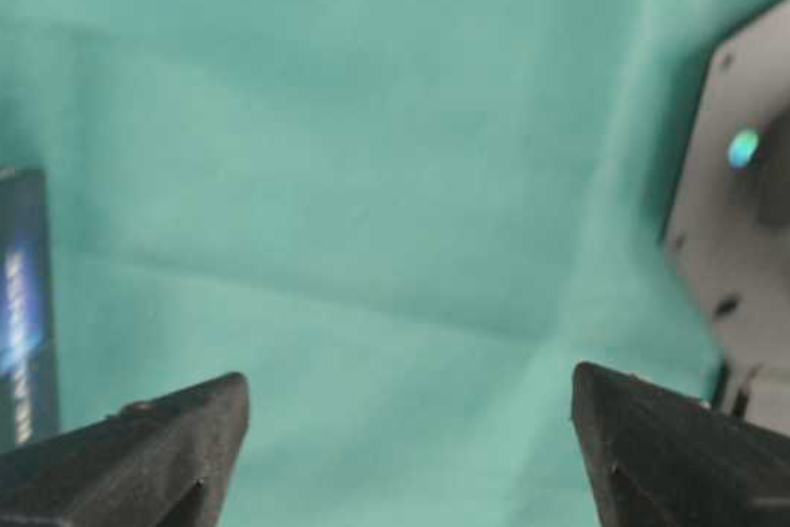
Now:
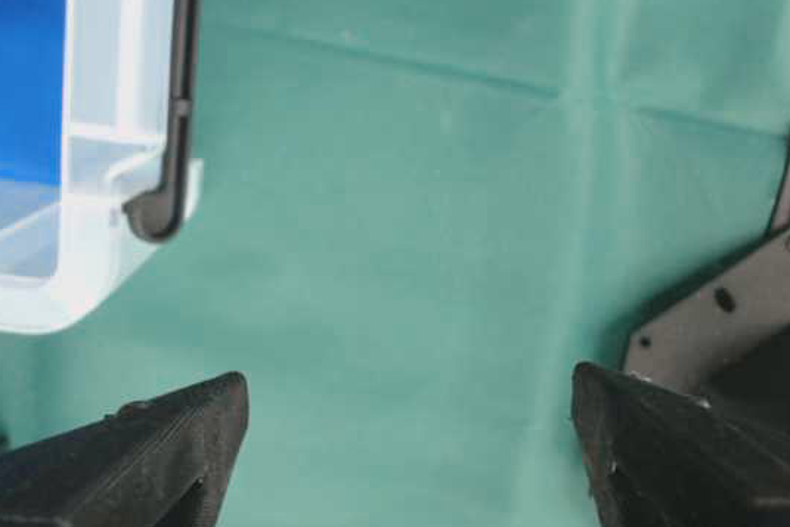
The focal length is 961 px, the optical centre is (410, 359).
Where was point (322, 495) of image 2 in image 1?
[378, 250]
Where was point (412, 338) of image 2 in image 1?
[479, 76]
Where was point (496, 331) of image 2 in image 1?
[567, 70]
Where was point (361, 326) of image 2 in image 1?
[426, 61]
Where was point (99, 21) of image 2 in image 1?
out of view
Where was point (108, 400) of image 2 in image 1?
[158, 136]
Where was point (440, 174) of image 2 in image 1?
out of view
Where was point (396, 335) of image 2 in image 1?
[463, 72]
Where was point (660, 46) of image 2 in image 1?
out of view
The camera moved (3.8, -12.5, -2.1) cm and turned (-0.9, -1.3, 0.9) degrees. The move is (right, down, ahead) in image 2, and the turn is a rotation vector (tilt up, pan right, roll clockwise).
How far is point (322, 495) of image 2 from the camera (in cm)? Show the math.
Same point in image 1: (378, 250)
Lens distortion: small
Corrected for the turn = (378, 250) rotated by (0.9, 1.3, -0.9) degrees = (398, 235)
Parallax in y = 235 - 495 = -260 px
Pixels from centre = 235 - 359 = -124 px
Depth = (focal length * move down - pixels from centre * move ahead) / parallax = (961 * (-12.5) - (-124) * (-2.1)) / (-260) = (-12012.5 - 260.4) / (-260) = -12272.9 / (-260) = 47.2 cm
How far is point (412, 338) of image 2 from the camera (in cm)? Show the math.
Same point in image 1: (479, 76)
Lens distortion: small
Corrected for the turn = (479, 76) rotated by (0.9, 1.3, -0.9) degrees = (497, 58)
Parallax in y = 58 - 338 = -280 px
Pixels from centre = 58 - 359 = -301 px
Depth = (focal length * move down - pixels from centre * move ahead) / parallax = (961 * (-12.5) - (-301) * (-2.1)) / (-280) = (-12012.5 - 632.1) / (-280) = -12644.6 / (-280) = 45.2 cm
